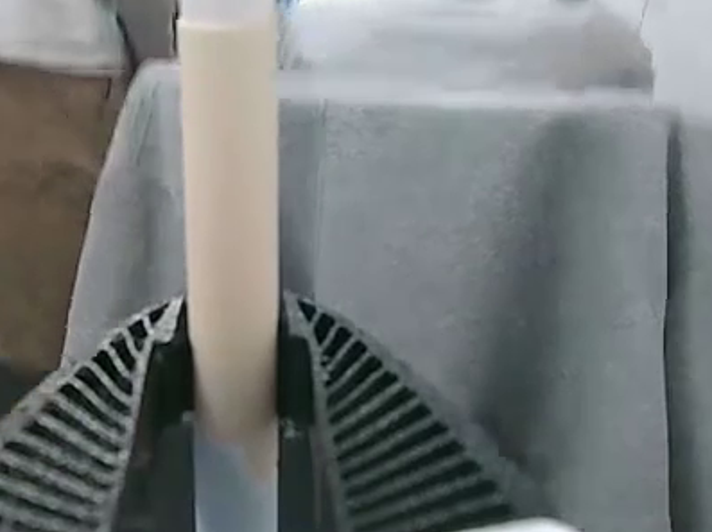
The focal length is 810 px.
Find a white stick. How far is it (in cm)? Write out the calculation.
Pixel: (228, 27)
Opposite edges: (187, 249), (277, 248)
Size in the image = sqrt((277 - 187)^2 + (249 - 248)^2) = 90 px
Actual size: about 1.2 cm
Distance from the camera = focal length * actual size / size in the image = 810 * 1.2 / 90 = 10.8 cm
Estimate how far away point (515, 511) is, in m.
0.081
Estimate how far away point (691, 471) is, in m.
0.564
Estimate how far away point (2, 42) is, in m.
0.838
